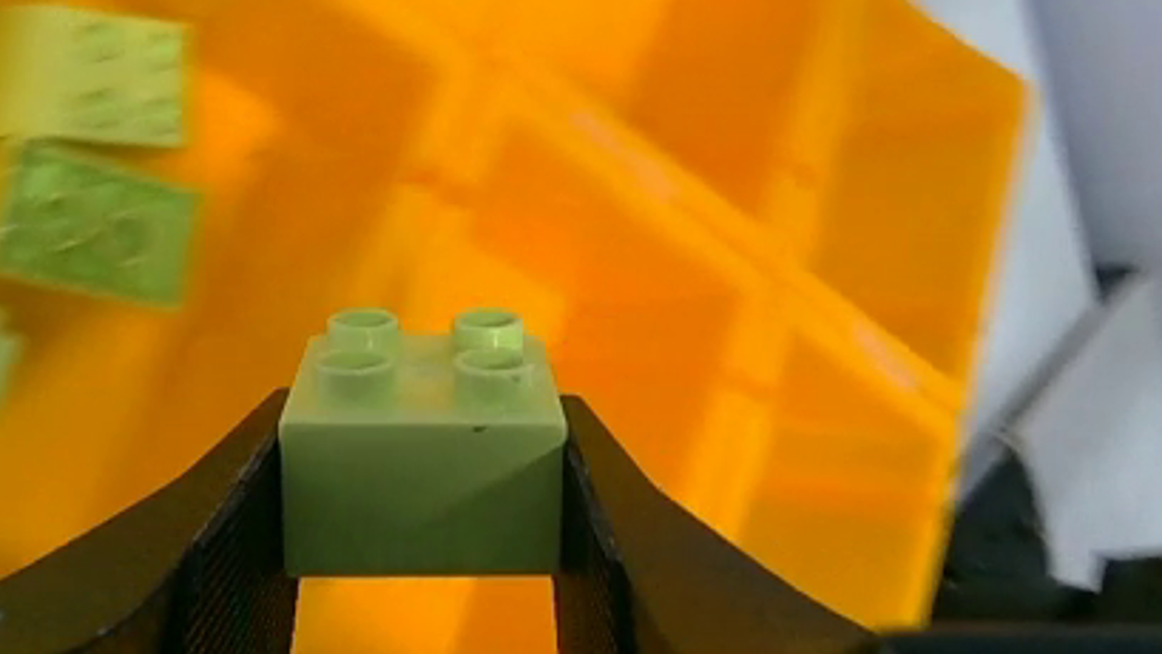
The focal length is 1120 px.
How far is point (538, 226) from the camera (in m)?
0.33
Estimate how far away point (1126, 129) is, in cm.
62.7
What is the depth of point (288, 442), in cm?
12.5
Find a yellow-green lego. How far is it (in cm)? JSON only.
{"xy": [424, 442], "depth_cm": 12.4}
